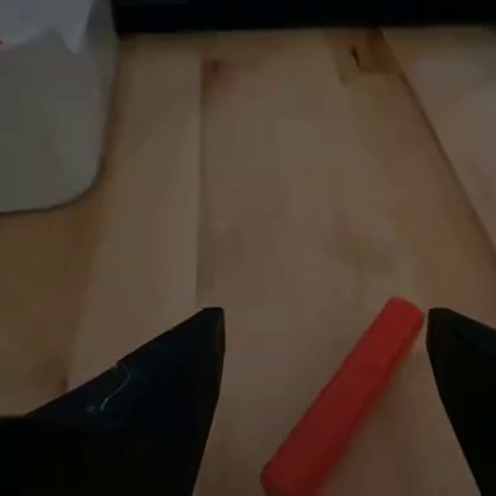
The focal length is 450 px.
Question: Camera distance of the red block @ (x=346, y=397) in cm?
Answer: roughly 14.1 cm

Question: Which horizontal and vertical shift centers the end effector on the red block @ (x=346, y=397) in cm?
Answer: right: 0.8 cm, then down: 3.7 cm

